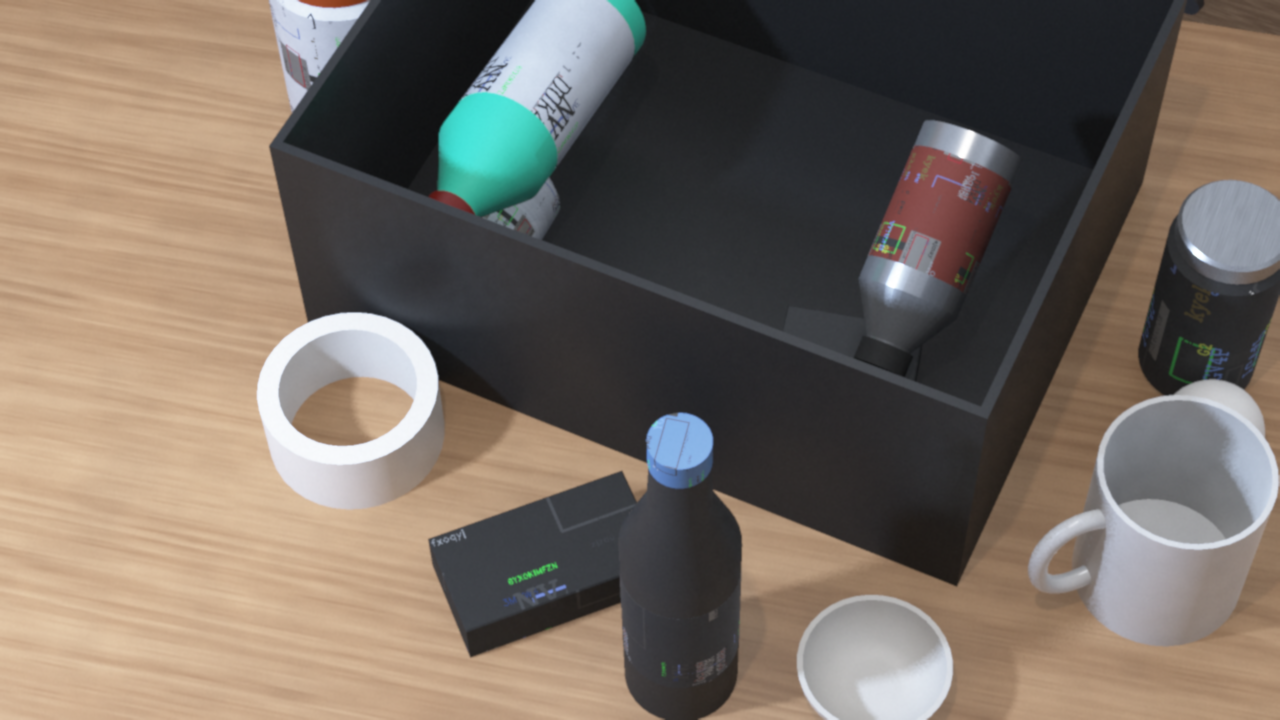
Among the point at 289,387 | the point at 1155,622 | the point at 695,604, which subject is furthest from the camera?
the point at 289,387

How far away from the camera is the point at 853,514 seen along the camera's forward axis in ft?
4.52

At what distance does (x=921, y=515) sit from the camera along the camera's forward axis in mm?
1346

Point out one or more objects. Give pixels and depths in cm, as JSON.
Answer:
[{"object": "bottle", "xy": [534, 101], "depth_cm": 141.6}]

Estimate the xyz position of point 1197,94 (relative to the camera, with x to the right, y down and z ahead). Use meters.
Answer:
(0.340, -0.162, 1.573)

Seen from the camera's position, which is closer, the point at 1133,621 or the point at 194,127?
the point at 1133,621

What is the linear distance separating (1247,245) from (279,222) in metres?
0.56

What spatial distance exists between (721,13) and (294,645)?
47.8 centimetres

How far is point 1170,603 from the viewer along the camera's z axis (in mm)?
1328

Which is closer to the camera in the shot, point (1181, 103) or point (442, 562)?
point (442, 562)

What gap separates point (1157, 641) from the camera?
53.68 inches

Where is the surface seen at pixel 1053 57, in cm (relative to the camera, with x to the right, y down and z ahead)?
(23.6, -17.3, 147.6)

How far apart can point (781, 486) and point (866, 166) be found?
247mm

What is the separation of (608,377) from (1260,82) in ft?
1.57

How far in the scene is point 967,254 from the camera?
1393 mm

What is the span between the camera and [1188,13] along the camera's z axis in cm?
260.6

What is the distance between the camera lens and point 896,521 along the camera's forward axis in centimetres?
136.3

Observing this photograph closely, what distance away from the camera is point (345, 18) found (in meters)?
1.45
